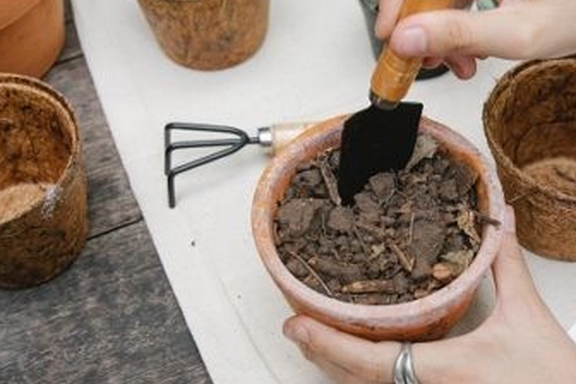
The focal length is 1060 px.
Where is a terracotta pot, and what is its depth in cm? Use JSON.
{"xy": [376, 316], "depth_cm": 49.4}
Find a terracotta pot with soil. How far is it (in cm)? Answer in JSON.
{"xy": [379, 235], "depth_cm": 53.8}
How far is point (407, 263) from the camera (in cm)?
52.5
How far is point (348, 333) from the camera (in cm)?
51.1
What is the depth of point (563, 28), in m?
0.534
